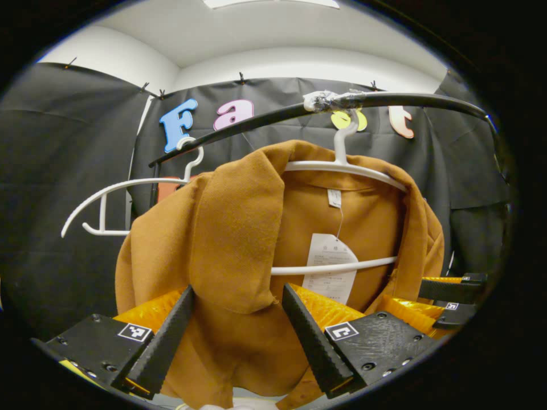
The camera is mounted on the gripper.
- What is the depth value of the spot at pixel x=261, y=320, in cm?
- Its depth is about 11.1 centimetres.
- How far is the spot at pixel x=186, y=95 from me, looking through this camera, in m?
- Its depth is about 0.775 metres.
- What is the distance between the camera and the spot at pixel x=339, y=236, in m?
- I'd say 0.152 metres.
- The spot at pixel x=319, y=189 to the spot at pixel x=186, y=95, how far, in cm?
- Around 105.7 centimetres.
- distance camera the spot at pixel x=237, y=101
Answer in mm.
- 744 millimetres or so.
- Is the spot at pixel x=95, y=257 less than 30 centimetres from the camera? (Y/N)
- N.
